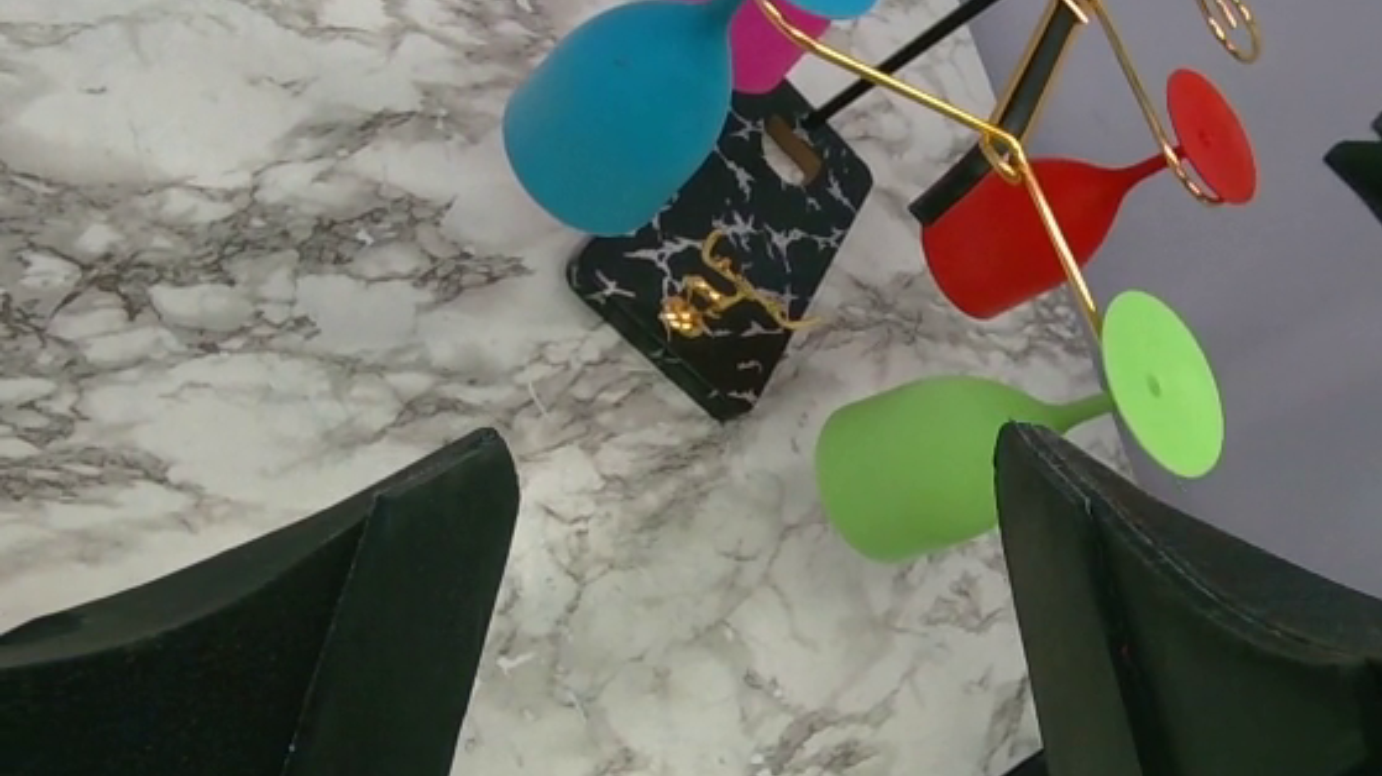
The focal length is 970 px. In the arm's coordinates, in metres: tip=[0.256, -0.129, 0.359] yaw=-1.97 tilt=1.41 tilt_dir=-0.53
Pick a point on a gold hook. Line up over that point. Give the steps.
Gold hook: at (683, 312)
Where the gripper would land: (230, 687)
Gap right in the image ≈ 0.187 m
Gap up in the image ≈ 0.225 m
Image right, in the arm's axes = (cos(yaw), sin(yaw)) = (cos(-1.97), sin(-1.97)) = (-0.389, -0.921)
Image up, in the arm's axes = (-sin(yaw), cos(yaw)) = (0.921, -0.389)
Move = gap right × image right + gap up × image up = 0.187 × (-0.389, -0.921) + 0.225 × (0.921, -0.389) = (0.134, -0.260) m
New position = tip + move = (0.256, -0.129) + (0.134, -0.260) = (0.390, -0.389) m
Distance to move = √(0.134² + (-0.260)²) = 0.292 m
Lined up before the move (within 0.02 m)? 0.292 ≥ 0.02, so no
